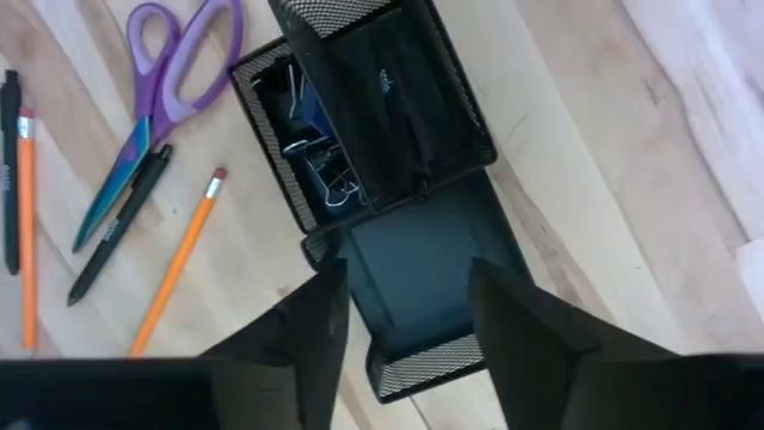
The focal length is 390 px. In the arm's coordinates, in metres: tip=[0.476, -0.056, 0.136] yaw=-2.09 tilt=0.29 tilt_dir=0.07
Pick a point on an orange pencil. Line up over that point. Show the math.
Orange pencil: at (25, 115)
Going straight down, the gripper lands at: (433, 218)
Error right in the picture ~ -0.278 m
Error up in the picture ~ 0.068 m
Picture right, in the arm's axes = (cos(yaw), sin(yaw)) = (cos(-2.09), sin(-2.09)) = (-0.496, -0.868)
Picture up, in the arm's axes = (-sin(yaw), cos(yaw)) = (0.868, -0.496)
Move = error right * picture right + error up * picture up = -0.278 * (-0.496, -0.868) + 0.068 * (0.868, -0.496) = (0.197, 0.208) m
Target = tip + move = (0.476, -0.056) + (0.197, 0.208) = (0.673, 0.152) m
Distance to move = sqrt(0.197**2 + 0.208**2) = 0.286 m
Lined up to begin with (within 0.02 m)? 0.286 >= 0.02, so no
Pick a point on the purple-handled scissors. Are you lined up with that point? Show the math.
Purple-handled scissors: at (162, 111)
Going straight down, the gripper lands at: (433, 218)
Error right in the picture ~ -0.172 m
Error up in the picture ~ 0.067 m
Picture right, in the arm's axes = (cos(yaw), sin(yaw)) = (cos(-2.09), sin(-2.09)) = (-0.496, -0.868)
Picture up, in the arm's axes = (-sin(yaw), cos(yaw)) = (0.868, -0.496)
Move = error right * picture right + error up * picture up = -0.172 * (-0.496, -0.868) + 0.067 * (0.868, -0.496) = (0.143, 0.116) m
Target = tip + move = (0.476, -0.056) + (0.143, 0.116) = (0.619, 0.060) m
Distance to move = sqrt(0.143**2 + 0.116**2) = 0.184 m
Lined up (within 0.02 m)? 0.184 >= 0.02, so no
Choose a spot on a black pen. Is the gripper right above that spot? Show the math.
Black pen: at (155, 163)
Going straight down, the gripper lands at: (433, 218)
Error right in the picture ~ -0.182 m
Error up in the picture ~ 0.035 m
Picture right, in the arm's axes = (cos(yaw), sin(yaw)) = (cos(-2.09), sin(-2.09)) = (-0.496, -0.868)
Picture up, in the arm's axes = (-sin(yaw), cos(yaw)) = (0.868, -0.496)
Move = error right * picture right + error up * picture up = -0.182 * (-0.496, -0.868) + 0.035 * (0.868, -0.496) = (0.121, 0.141) m
Target = tip + move = (0.476, -0.056) + (0.121, 0.141) = (0.597, 0.085) m
Distance to move = sqrt(0.121**2 + 0.141**2) = 0.186 m
Lined up (within 0.02 m)? 0.186 >= 0.02, so no
